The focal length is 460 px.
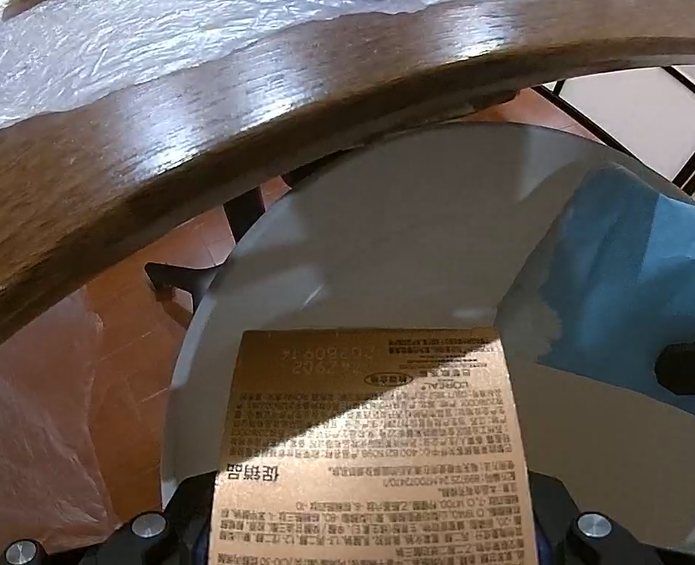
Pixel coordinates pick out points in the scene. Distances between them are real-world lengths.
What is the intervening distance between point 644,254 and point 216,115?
118 millimetres

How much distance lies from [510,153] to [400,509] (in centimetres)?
13.9

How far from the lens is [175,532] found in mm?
70

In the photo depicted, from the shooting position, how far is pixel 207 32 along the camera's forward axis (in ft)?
0.288

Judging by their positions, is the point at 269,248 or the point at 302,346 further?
the point at 269,248

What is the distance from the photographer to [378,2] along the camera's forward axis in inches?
3.70

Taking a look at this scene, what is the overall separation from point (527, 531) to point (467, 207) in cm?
11.7

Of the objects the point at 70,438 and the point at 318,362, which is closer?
the point at 318,362

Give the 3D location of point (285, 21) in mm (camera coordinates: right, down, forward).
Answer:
(-14, -58, 89)

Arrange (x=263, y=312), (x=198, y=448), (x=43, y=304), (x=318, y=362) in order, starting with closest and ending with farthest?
(x=43, y=304) → (x=318, y=362) → (x=198, y=448) → (x=263, y=312)

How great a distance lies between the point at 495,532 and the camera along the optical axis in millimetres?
64

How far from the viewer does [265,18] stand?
9.0 centimetres

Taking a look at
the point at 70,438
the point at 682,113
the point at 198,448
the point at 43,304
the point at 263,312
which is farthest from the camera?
the point at 682,113

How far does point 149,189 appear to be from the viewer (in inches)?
2.60

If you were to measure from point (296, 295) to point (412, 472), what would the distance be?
0.283 feet

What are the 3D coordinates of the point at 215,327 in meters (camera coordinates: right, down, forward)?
(-0.042, 0.014, 0.142)

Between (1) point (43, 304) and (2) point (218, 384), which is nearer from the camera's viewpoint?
(1) point (43, 304)

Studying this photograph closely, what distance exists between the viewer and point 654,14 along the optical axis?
0.363 feet

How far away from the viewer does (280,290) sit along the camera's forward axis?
0.150 m

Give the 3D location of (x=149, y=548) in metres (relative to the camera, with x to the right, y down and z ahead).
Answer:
(-0.035, 0.044, 0.063)

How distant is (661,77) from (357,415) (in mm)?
1310

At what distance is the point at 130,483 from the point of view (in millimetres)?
725

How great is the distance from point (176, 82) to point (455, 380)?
0.079m
